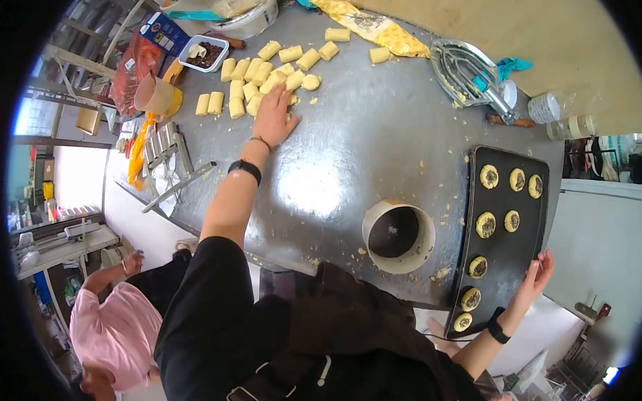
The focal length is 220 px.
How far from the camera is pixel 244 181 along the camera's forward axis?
38.5 cm

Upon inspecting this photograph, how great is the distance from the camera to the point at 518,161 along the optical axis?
1.521ft

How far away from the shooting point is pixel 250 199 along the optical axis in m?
0.398

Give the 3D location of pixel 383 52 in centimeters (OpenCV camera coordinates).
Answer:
(16.0, -39.7, 46.4)

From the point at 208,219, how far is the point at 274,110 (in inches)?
10.98

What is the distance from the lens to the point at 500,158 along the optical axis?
468mm

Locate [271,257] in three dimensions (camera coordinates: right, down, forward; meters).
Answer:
(-0.136, 0.154, 0.565)

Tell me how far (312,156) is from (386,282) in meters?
0.384

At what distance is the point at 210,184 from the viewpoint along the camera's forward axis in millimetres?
557

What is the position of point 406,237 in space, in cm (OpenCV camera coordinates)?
(21.3, 9.4, 51.1)

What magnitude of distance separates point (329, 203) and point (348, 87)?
0.299m

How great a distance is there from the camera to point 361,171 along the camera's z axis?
51.9 centimetres

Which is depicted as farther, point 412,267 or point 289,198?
point 289,198

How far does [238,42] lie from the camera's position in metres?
0.491

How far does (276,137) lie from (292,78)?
0.171 meters

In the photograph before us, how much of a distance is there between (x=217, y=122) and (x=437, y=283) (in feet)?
2.539

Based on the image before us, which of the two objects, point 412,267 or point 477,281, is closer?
point 412,267

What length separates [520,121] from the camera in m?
0.446

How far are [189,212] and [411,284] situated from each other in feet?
2.212

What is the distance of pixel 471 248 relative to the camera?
49.8cm
